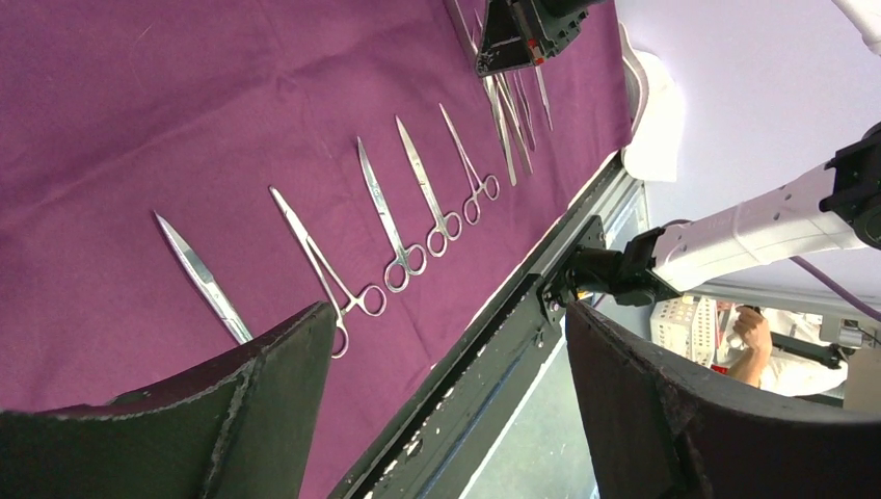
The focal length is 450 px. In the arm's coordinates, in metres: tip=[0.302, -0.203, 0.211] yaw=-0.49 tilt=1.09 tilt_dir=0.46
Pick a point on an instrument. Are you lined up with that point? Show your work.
Instrument: pixel (196, 270)
Going straight down, the gripper lands at: (217, 265)
Offset right in the image ~ -0.012 m
Offset up in the image ~ -0.002 m
Image right, in the arm's axes = (cos(yaw), sin(yaw)) = (cos(-0.49), sin(-0.49)) = (0.882, -0.471)
Image up, in the arm's axes = (-sin(yaw), cos(yaw)) = (0.471, 0.882)
Move = offset right * image right + offset up * image up = -0.012 * (0.882, -0.471) + (-0.002) * (0.471, 0.882) = (-0.012, 0.004) m
New position = tip + move = (0.302, -0.203) + (-0.012, 0.004) = (0.290, -0.199) m
Distance to move = sqrt((-0.012)**2 + 0.004**2) = 0.013 m
Lined up (within 0.02 m)? 0.013 < 0.02, so yes
